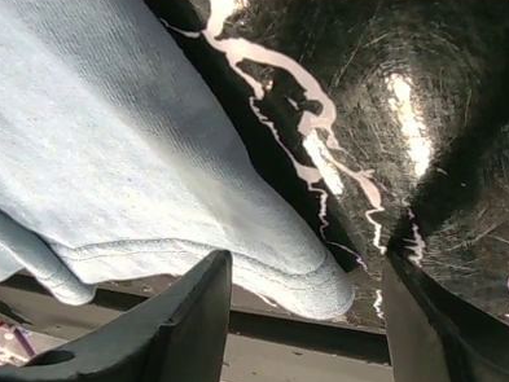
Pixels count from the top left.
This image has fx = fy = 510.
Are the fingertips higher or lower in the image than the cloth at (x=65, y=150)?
lower

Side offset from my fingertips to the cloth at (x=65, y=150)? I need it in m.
left: 0.067 meters

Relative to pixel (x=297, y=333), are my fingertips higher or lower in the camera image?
higher

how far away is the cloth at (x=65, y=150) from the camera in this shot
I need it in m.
0.142 meters

